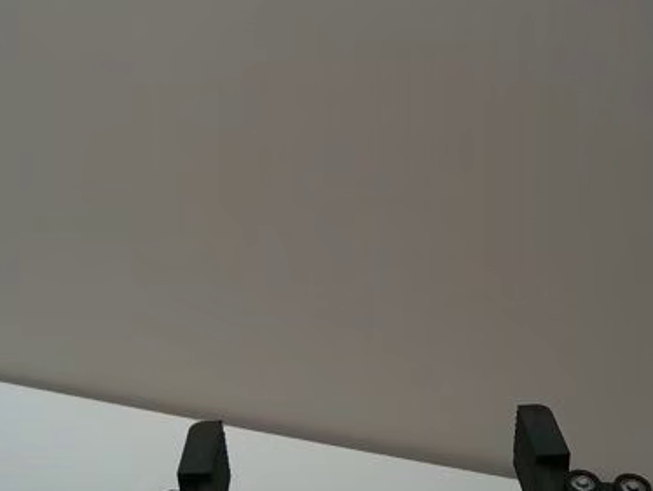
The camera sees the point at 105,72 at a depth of 396 millimetres.
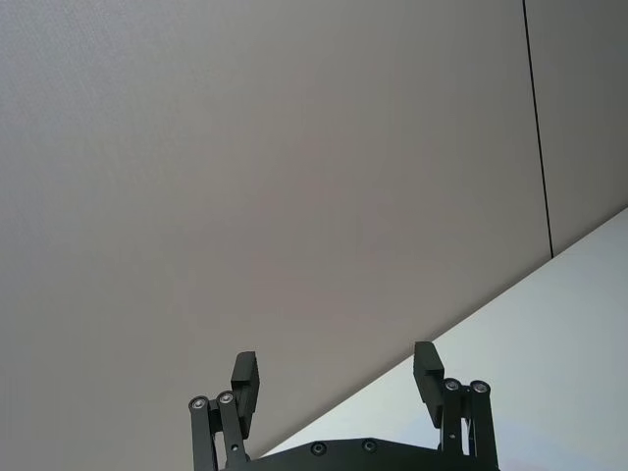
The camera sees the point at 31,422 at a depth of 260 millimetres.
